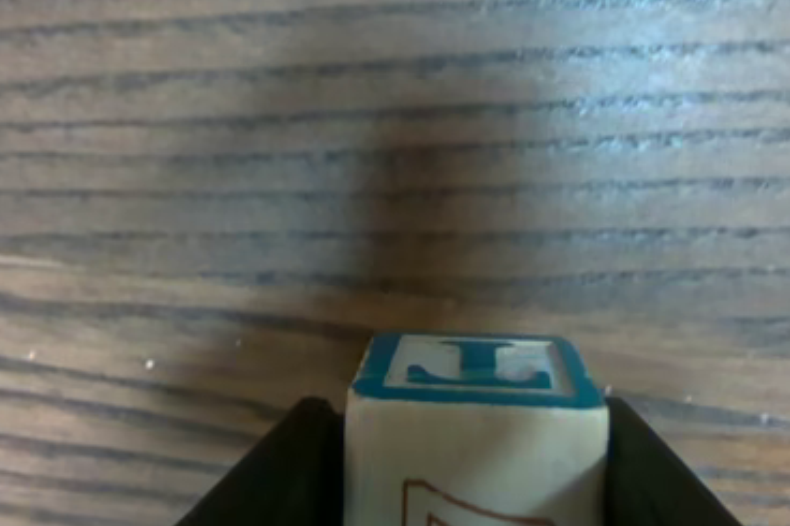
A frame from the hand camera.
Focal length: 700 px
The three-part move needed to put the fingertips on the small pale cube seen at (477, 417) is 0.005 metres to the right, 0.017 metres up and 0.013 metres back.
